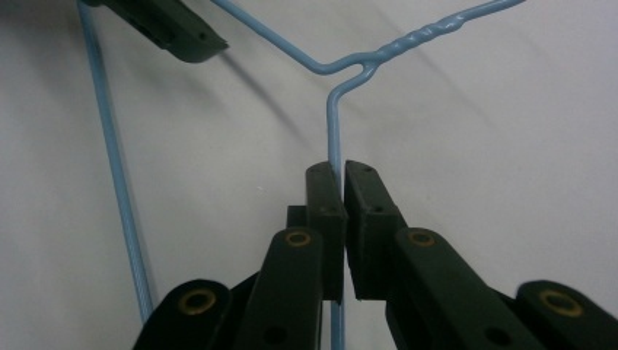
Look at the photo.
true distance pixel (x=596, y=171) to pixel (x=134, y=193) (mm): 224
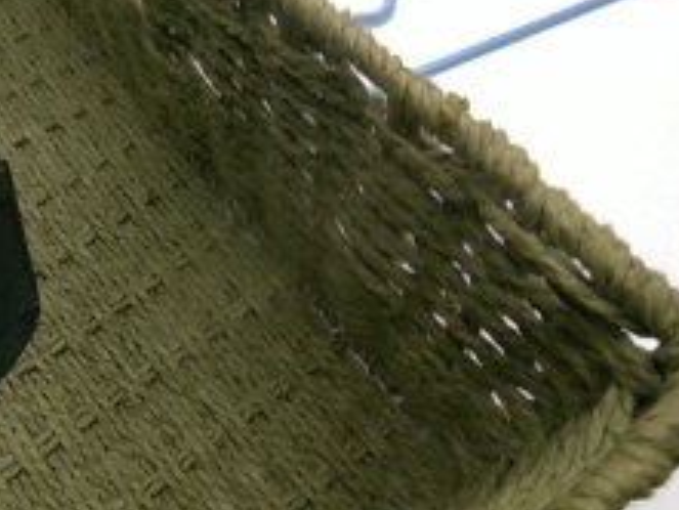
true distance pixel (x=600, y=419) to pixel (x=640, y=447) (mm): 18
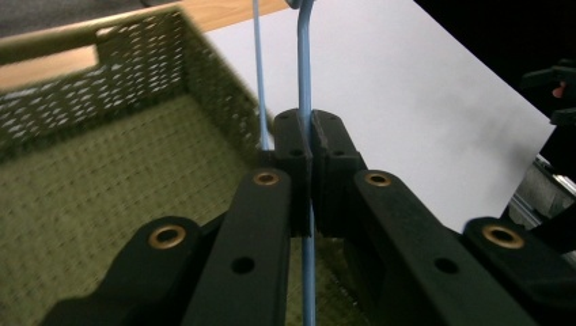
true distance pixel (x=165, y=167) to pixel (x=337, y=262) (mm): 214
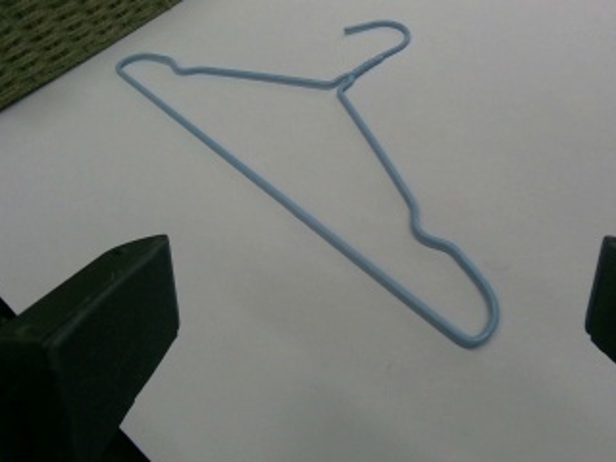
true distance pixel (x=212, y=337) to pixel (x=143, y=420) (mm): 50
